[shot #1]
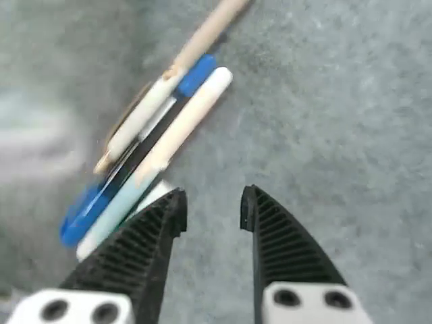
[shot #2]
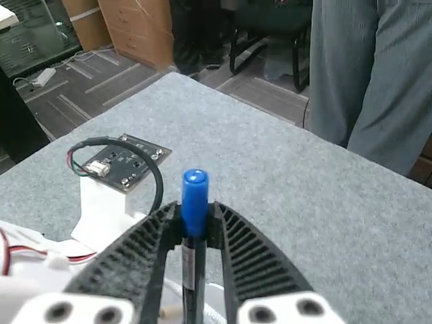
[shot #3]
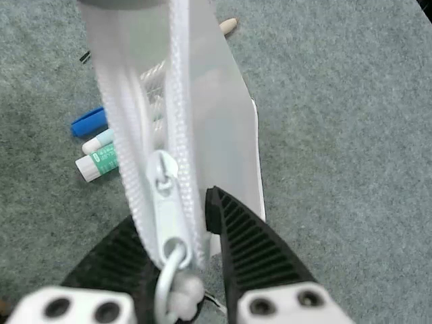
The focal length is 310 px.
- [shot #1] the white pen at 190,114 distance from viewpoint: 6.8 inches
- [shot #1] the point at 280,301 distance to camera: 3.0 inches
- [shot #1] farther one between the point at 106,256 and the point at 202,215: the point at 202,215
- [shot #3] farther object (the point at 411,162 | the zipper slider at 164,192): the point at 411,162
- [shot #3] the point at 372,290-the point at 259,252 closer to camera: the point at 259,252
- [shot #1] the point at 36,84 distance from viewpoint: 7.0 inches
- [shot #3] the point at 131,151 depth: 3.8 inches
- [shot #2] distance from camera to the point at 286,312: 2.8 inches
